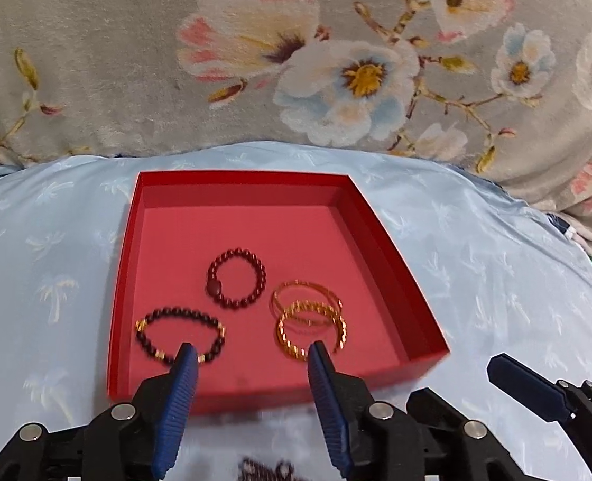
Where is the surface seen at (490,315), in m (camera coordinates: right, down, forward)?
(0.233, 0.082, 0.329)

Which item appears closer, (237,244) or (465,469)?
(465,469)

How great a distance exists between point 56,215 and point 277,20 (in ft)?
1.16

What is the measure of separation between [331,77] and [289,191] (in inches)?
7.52

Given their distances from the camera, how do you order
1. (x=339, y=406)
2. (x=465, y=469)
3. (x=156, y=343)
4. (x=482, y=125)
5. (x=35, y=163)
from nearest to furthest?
(x=465, y=469), (x=339, y=406), (x=156, y=343), (x=35, y=163), (x=482, y=125)

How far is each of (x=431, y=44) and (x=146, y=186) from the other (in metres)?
0.44

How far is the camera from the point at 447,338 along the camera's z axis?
290 millimetres

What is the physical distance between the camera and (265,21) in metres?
0.34

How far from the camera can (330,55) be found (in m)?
0.39

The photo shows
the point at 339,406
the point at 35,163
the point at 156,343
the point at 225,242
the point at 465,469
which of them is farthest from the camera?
the point at 35,163

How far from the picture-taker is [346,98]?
1.493 ft

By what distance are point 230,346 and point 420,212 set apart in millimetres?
316

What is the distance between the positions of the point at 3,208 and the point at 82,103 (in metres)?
0.18

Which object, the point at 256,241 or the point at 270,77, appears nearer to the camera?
the point at 256,241

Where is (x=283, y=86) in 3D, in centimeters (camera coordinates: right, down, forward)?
(-1.3, -21.8, 42.3)

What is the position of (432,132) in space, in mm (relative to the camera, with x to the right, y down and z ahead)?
(251, -195, 531)

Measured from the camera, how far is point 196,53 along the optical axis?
352 millimetres

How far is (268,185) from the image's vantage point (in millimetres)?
362

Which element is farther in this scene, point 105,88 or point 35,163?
point 35,163

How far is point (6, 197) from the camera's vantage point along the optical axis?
28.6 centimetres

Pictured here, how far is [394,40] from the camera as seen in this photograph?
38.1 cm

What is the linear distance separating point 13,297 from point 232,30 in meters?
0.38

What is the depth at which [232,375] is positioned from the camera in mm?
221
